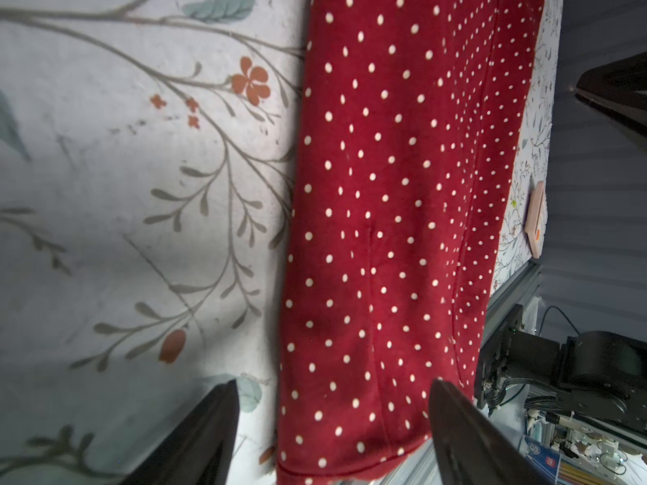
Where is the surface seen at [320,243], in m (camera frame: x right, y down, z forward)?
(-0.001, 0.000, 0.115)

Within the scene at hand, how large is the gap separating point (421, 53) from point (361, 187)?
0.210ft

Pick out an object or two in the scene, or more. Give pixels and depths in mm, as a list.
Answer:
- polka-dot skirt (384, 209): 144 mm

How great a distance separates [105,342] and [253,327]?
4.7 cm

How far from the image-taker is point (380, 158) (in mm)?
136

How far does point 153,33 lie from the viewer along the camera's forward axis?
3.13 inches

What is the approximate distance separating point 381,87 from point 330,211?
0.202 feet

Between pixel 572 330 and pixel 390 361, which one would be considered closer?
pixel 390 361

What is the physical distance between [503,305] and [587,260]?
0.994 ft

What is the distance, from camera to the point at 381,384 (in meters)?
0.15

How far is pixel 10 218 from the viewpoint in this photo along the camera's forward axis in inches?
2.55

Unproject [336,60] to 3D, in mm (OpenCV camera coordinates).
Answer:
(5, -70, 112)

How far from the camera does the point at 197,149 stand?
0.09m

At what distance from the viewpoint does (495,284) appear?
350mm

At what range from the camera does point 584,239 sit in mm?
527

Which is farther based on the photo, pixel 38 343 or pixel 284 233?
pixel 284 233

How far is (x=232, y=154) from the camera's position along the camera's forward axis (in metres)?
0.10

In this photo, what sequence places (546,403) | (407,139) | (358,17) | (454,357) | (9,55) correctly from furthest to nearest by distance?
(546,403) → (454,357) → (407,139) → (358,17) → (9,55)
